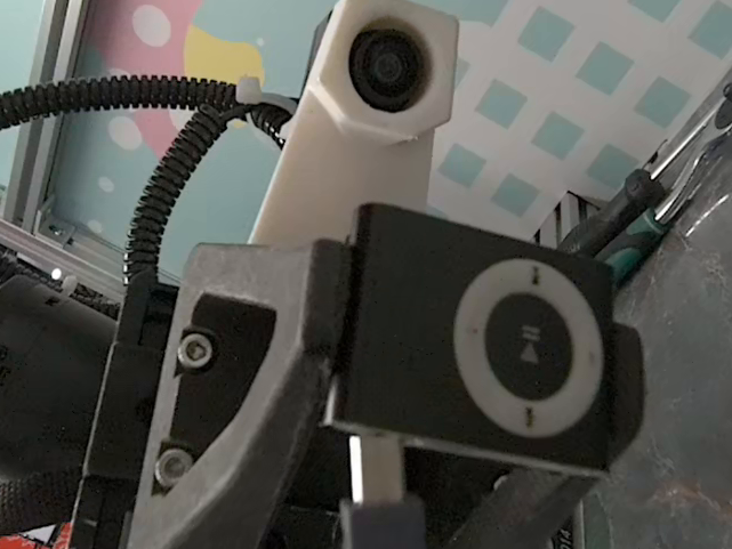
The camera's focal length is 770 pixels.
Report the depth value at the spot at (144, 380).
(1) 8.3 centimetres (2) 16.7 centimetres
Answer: (2)
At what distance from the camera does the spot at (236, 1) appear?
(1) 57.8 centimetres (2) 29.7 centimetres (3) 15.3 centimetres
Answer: (1)
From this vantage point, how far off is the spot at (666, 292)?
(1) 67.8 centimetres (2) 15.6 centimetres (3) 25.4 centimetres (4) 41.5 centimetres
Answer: (4)
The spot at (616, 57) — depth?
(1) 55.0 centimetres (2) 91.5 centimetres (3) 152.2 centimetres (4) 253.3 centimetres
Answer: (1)
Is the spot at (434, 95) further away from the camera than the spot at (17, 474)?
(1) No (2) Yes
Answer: (1)
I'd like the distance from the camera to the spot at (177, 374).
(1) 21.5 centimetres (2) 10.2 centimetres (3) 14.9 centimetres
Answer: (3)
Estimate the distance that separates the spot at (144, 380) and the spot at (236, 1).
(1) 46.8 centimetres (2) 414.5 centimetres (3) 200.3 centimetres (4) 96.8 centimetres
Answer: (1)
